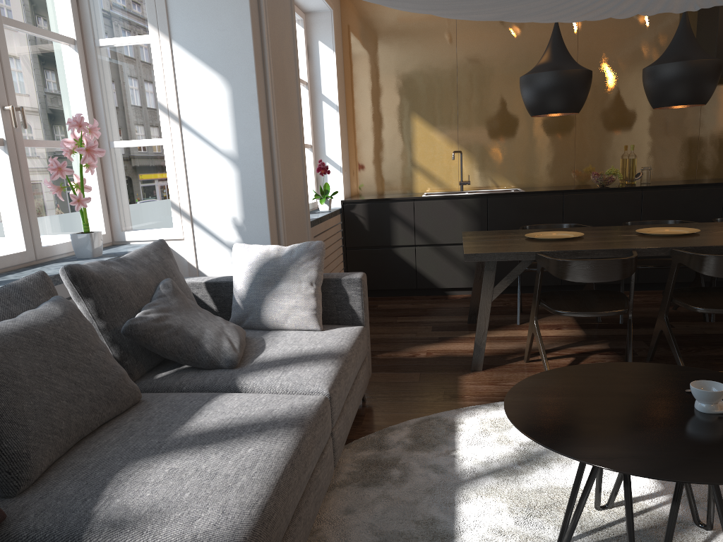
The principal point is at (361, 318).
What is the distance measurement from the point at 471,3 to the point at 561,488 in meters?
1.73

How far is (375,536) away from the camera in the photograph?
79.8 inches

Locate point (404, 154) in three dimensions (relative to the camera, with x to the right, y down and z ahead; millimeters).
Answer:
(413, -1577, 6038)

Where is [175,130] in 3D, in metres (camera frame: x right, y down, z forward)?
(-1.02, -1.03, 3.42)

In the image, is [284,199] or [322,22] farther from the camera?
[322,22]

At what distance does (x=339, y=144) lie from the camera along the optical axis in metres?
5.64

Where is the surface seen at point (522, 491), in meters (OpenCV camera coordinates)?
(0.58, 0.63, 2.25)

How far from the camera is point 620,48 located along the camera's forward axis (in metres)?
5.55

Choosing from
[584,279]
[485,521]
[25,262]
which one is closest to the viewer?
[485,521]

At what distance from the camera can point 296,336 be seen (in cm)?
286

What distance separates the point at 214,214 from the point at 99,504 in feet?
7.50

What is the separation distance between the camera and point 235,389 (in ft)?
7.54

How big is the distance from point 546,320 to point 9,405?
377 cm

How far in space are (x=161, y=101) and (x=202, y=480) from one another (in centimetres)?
251

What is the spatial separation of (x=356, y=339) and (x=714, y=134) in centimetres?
454

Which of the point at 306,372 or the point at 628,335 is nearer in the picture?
the point at 306,372

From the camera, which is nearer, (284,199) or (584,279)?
(584,279)

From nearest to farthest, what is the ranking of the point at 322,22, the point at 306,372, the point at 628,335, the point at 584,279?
the point at 306,372 → the point at 584,279 → the point at 628,335 → the point at 322,22

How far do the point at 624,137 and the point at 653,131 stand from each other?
0.25 m

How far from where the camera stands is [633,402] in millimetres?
1812

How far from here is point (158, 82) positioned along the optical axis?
3372 mm

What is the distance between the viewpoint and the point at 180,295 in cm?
268

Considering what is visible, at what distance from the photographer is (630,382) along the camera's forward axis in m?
1.97
